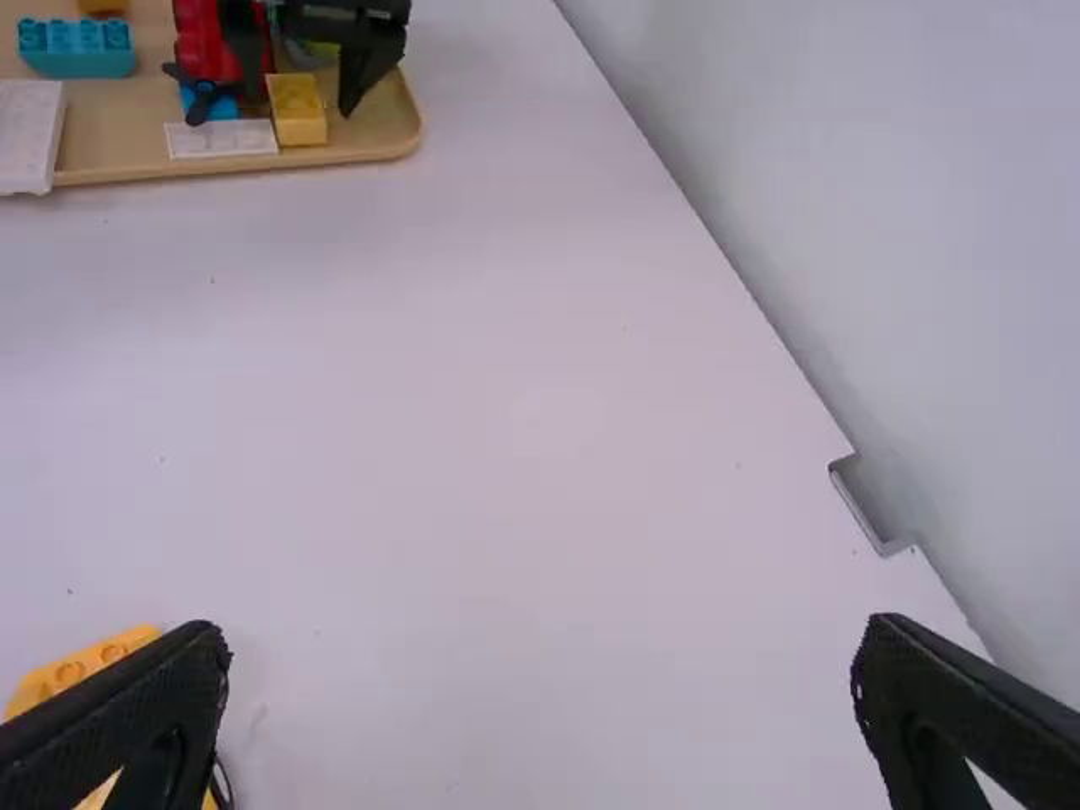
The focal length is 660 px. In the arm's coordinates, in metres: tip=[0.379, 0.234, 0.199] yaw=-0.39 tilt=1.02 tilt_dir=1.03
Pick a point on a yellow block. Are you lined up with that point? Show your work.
Yellow block: pixel (58, 675)
Going straight down, the gripper lands at: (423, 765)
Offset right in the image ≈ -0.146 m
Offset up in the image ≈ 0.027 m
Image right, in the arm's axes = (cos(yaw), sin(yaw)) = (cos(-0.39), sin(-0.39)) = (0.925, -0.380)
Image up, in the arm's axes = (-sin(yaw), cos(yaw)) = (0.380, 0.925)
Move = offset right · image right + offset up · image up = -0.146 · (0.925, -0.380) + 0.027 · (0.380, 0.925) = (-0.125, 0.080) m
Target = tip + move = (0.379, 0.234) + (-0.125, 0.080) = (0.254, 0.314) m
Distance to move = √((-0.125)² + 0.080²) = 0.148 m
Lined up (within 0.02 m)? 0.148 ≥ 0.02, so no
